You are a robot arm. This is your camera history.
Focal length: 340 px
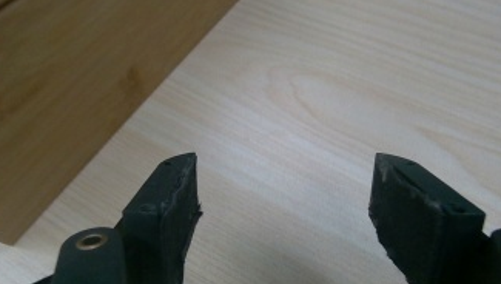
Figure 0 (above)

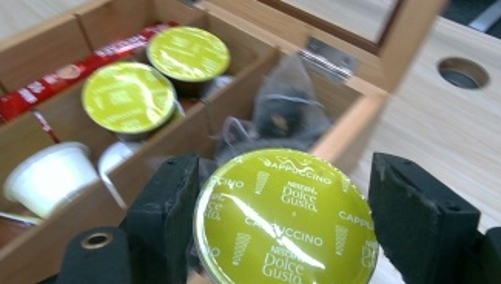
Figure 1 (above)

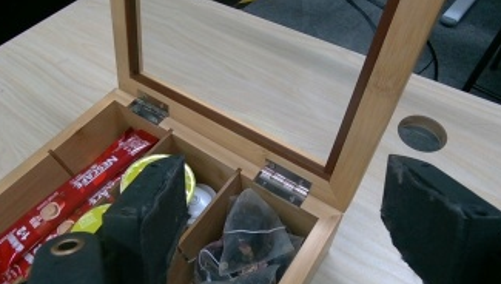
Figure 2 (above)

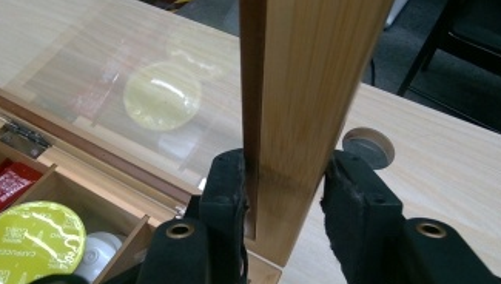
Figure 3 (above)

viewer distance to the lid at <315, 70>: 6.2 centimetres
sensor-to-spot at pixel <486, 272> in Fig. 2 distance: 6.6 centimetres
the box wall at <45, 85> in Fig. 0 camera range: 12.0 centimetres
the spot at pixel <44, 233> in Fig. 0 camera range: 13.8 centimetres
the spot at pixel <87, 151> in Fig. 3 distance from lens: 20.2 centimetres
